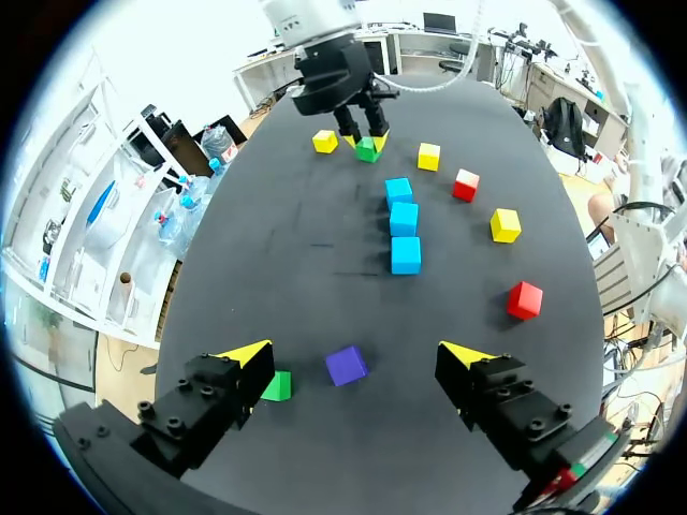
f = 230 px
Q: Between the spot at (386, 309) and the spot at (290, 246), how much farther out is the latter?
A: 5.7 cm
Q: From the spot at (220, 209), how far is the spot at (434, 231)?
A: 36.2 cm
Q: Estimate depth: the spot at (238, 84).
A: 184.4 cm
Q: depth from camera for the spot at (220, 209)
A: 35.7 cm
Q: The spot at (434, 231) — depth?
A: 26.6 cm
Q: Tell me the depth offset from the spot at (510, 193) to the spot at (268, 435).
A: -8.4 cm
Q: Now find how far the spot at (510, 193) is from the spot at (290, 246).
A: 33.3 cm
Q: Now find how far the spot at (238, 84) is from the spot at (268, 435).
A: 318.1 cm
